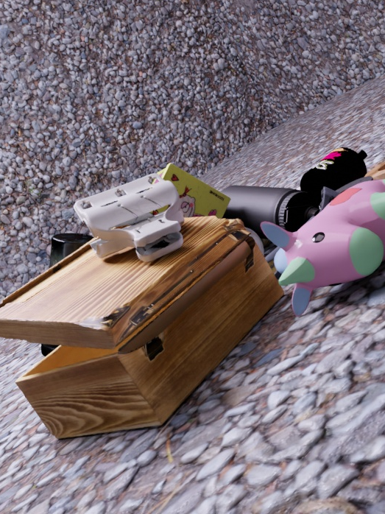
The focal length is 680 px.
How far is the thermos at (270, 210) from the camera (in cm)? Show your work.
Opposite edges: (227, 206), (318, 211)
True span across the view: about 14.9 cm
Span in the image = sqrt((318 - 227)^2 + (211 - 206)^2) = 91 px
Depth = focal length * true span / span in the image = 680 * 14.9 / 91 = 111.3 cm
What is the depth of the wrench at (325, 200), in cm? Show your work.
Opposite edges: (370, 176), (277, 275)
True span across the view: about 20.2 cm
Span in the image = sqrt((370 - 277)^2 + (275 - 176)^2) = 136 px
Depth = focal length * true span / span in the image = 680 * 20.2 / 136 = 101.0 cm
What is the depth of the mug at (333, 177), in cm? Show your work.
Opposite edges: (301, 190), (365, 151)
True span across the view: about 13.2 cm
Span in the image = sqrt((365 - 301)^2 + (190 - 151)^2) = 75 px
Depth = focal length * true span / span in the image = 680 * 13.2 / 75 = 119.7 cm
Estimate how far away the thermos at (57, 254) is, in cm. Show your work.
Opposite edges: (82, 233), (42, 355)
True span across the view: about 20.5 cm
Span in the image = sqrt((82 - 42)^2 + (355 - 233)^2) = 128 px
Depth = focal length * true span / span in the image = 680 * 20.5 / 128 = 108.9 cm
